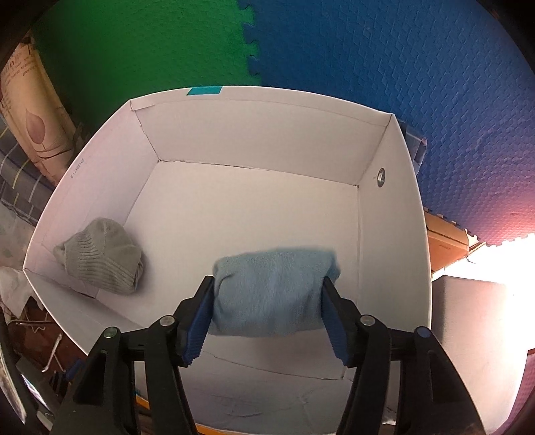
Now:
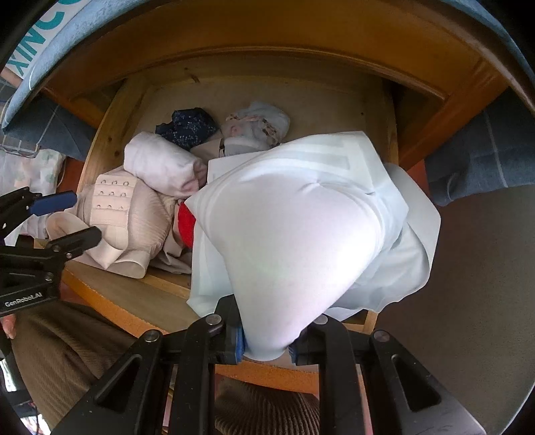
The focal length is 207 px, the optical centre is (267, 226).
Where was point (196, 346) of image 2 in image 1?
on the gripper
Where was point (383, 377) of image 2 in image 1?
on the gripper
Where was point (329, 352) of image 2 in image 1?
on the gripper
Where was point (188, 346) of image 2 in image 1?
on the gripper
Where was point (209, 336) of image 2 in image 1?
on the gripper
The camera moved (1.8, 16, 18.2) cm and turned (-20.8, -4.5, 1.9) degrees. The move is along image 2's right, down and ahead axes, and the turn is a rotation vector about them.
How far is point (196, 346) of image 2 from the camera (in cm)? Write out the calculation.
In image 1: it moves with the camera, so can't triangulate
Depth by eye ≈ 6.1 cm
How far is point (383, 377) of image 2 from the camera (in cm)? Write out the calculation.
In image 1: it moves with the camera, so can't triangulate
Depth by eye ≈ 4.4 cm
